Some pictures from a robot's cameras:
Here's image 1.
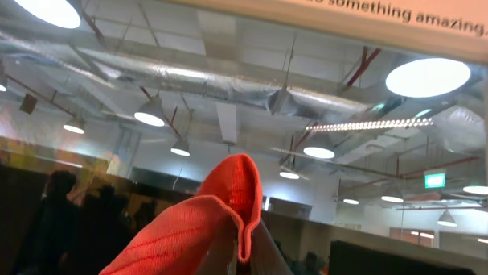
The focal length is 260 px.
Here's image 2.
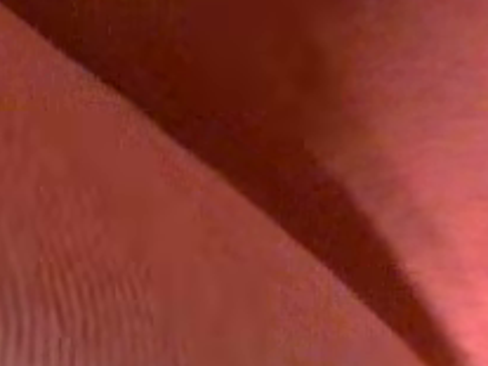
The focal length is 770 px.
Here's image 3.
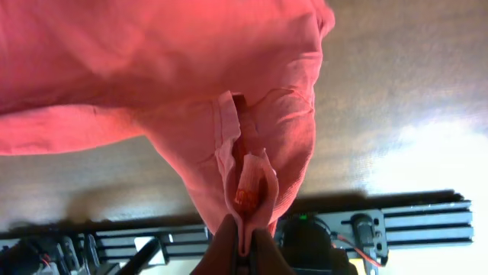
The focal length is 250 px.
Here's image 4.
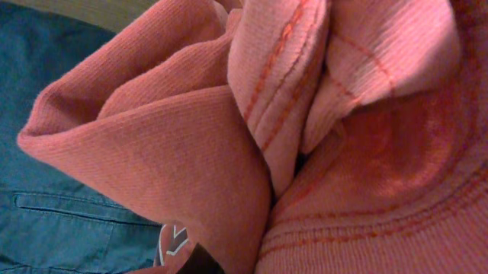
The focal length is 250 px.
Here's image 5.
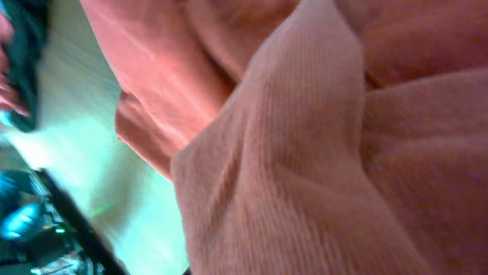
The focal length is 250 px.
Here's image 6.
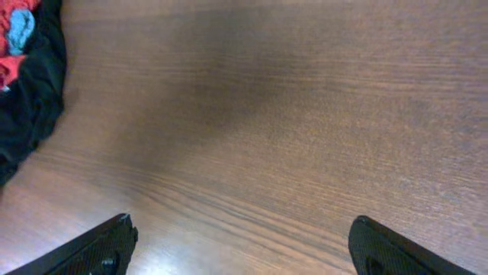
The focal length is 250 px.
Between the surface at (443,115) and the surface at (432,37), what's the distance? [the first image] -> 219 centimeters
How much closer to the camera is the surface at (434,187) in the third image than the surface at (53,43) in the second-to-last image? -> 5 centimeters
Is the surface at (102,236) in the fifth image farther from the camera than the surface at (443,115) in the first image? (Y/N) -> N
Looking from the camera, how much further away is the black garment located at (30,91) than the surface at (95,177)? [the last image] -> 6 centimeters
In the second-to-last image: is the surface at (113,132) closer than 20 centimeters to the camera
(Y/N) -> N
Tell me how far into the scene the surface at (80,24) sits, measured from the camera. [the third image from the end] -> 22 centimeters
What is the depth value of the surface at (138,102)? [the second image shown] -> 8 centimeters
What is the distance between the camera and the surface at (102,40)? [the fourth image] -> 21 centimeters
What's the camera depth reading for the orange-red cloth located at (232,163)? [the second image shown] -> 9 centimeters
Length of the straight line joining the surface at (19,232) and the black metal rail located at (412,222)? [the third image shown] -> 70 centimeters
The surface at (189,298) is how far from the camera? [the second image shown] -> 8 centimeters
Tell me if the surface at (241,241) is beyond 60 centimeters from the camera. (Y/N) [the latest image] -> N
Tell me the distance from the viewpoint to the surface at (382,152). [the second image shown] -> 9 centimeters
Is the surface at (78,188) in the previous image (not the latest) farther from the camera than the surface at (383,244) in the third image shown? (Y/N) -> Y
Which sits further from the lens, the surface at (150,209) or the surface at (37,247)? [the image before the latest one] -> The surface at (37,247)
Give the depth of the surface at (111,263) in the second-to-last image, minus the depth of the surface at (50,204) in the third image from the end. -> 25 centimeters
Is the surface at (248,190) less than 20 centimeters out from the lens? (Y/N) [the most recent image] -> N
